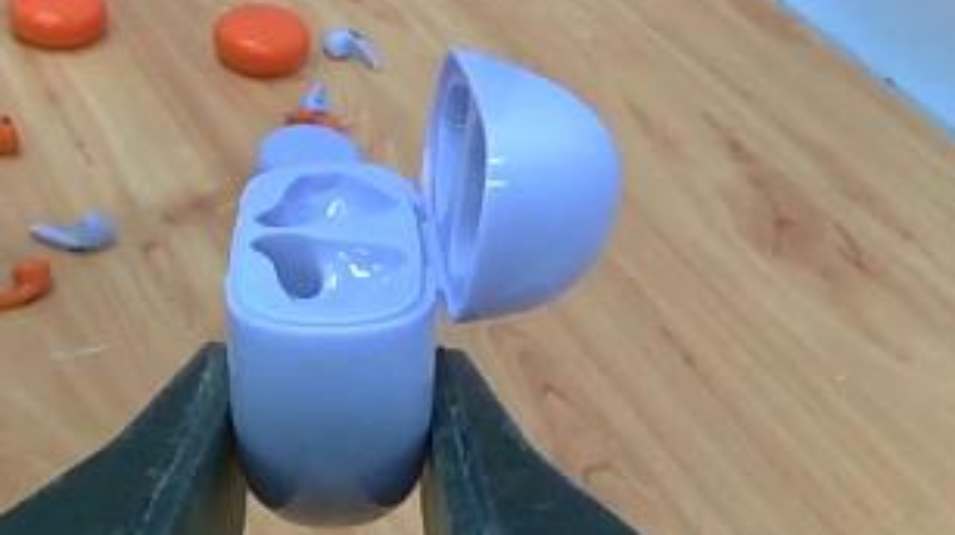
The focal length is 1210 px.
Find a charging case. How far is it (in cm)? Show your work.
Location: (353, 256)
Endpoints: (236, 441), (533, 73)
Span in pixels = √((533 − 236)² + (441 − 73)²) = 473 px
Physical span ≈ 4.6 cm
Depth = focal length × physical span / span in pixels = 1210 × 4.6 / 473 = 11.8 cm
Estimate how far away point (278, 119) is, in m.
0.592
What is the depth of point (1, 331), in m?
0.462
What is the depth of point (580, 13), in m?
0.718
